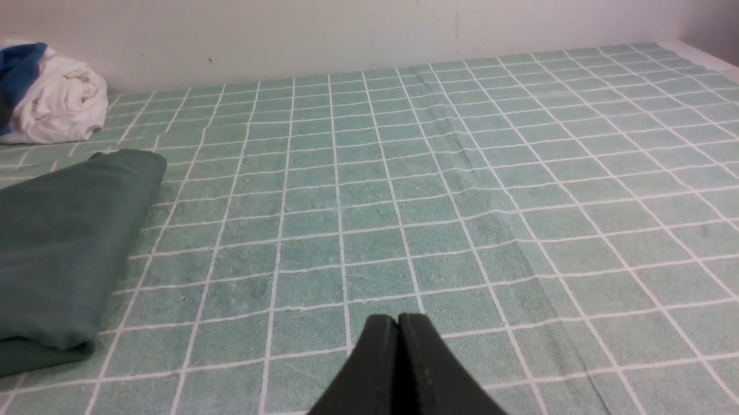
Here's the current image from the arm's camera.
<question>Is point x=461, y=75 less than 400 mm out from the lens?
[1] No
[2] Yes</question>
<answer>1</answer>
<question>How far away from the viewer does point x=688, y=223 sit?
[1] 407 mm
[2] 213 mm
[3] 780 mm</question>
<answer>1</answer>
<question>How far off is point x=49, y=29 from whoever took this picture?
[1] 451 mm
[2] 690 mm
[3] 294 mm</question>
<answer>2</answer>
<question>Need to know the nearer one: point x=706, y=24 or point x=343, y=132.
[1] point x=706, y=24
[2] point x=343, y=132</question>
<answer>2</answer>
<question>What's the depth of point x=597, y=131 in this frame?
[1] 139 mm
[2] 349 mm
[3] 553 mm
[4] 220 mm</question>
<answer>3</answer>
